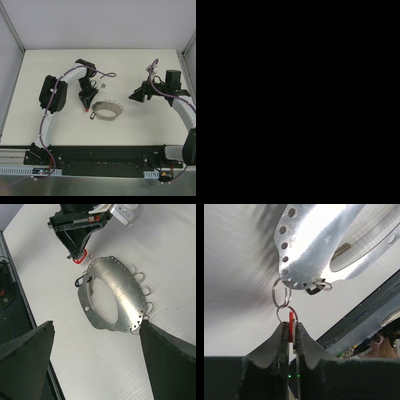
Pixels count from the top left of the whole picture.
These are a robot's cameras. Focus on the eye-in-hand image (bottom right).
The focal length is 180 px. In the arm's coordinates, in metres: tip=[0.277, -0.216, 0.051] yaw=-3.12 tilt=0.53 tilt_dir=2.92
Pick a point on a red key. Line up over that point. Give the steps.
Red key: at (290, 327)
Where the gripper would land: (276, 299)
Gap right in the image ≈ -0.005 m (as if seen from straight overhead; perspective puts the point's pixel right of the landing spot)
Gap up in the image ≈ 0.016 m (as if seen from straight overhead; perspective puts the point's pixel below the landing spot)
Image right, in the arm's axes = (cos(yaw), sin(yaw)) = (cos(-3.12), sin(-3.12)) = (-1.000, -0.022)
Image up, in the arm's axes = (-sin(yaw), cos(yaw)) = (0.022, -1.000)
Move = gap right × image right + gap up × image up = -0.005 × (-1.000, -0.022) + 0.016 × (0.022, -1.000) = (0.005, -0.016) m
Target = tip + move = (0.277, -0.216) + (0.005, -0.016) = (0.282, -0.232) m
Distance to move = √(0.005² + (-0.016)²) = 0.017 m
Already lined up (within 0.02 m)? 0.017 < 0.02, so yes
